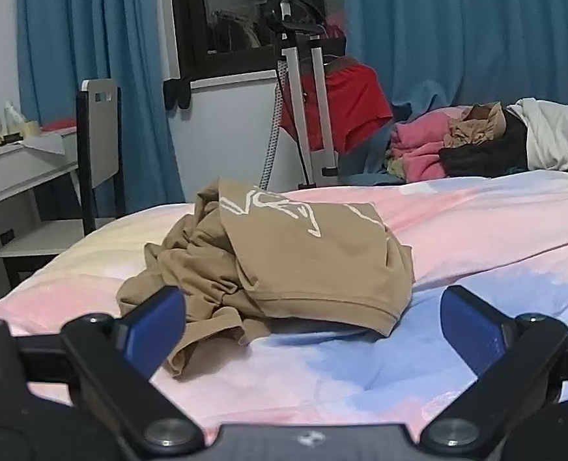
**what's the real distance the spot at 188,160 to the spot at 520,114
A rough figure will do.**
approx. 4 feet

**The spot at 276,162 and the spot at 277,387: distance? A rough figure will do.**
approx. 5 feet

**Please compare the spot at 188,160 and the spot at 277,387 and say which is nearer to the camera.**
the spot at 277,387

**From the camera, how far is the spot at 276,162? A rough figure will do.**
approx. 6 feet

